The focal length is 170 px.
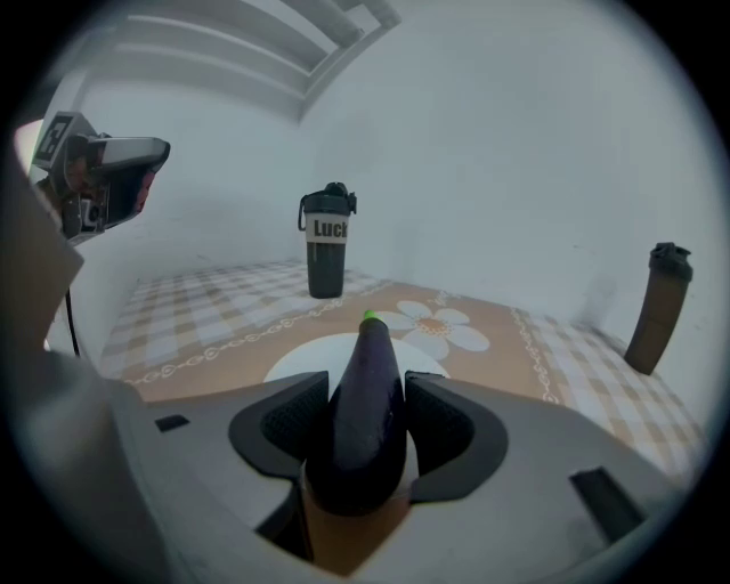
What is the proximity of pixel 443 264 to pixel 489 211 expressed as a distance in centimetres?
17.8

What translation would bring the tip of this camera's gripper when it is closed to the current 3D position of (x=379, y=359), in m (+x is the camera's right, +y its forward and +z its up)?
(0.016, 0.006, 0.005)

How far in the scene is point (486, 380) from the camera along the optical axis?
0.145 m

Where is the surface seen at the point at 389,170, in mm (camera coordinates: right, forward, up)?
(71, 457, 359)

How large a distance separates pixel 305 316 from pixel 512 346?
0.317 metres

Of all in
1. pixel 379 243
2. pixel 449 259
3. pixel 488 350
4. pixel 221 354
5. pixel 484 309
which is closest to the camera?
pixel 221 354

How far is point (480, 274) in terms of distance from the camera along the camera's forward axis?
38.2 cm

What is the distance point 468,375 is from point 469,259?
0.328 meters

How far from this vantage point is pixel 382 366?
0.355 feet

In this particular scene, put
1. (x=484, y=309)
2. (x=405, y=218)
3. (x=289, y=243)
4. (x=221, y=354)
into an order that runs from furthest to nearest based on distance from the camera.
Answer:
(x=289, y=243) > (x=405, y=218) > (x=484, y=309) > (x=221, y=354)

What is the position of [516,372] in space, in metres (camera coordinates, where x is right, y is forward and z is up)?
(0.173, 0.149, -0.096)

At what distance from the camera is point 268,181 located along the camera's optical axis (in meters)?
0.624

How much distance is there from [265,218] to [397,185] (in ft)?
1.884

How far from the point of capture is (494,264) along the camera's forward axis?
1.179 ft

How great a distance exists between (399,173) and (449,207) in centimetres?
17.9

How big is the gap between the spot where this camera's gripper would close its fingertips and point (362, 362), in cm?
0.7

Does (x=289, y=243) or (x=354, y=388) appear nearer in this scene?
(x=354, y=388)

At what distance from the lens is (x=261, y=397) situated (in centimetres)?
6.2

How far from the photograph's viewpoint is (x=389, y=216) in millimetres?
489

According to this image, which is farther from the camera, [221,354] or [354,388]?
[221,354]

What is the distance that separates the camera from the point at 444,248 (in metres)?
0.422

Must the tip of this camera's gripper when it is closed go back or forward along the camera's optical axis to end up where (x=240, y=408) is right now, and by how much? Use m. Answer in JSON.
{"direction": "back", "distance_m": 0.056}

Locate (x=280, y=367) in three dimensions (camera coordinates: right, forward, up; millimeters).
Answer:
(-78, 138, -71)

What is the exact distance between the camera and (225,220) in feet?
1.754

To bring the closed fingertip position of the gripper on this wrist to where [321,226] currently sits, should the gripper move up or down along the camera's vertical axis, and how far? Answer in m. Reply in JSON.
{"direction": "up", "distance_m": 0.163}

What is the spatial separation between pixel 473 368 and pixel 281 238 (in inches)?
33.44
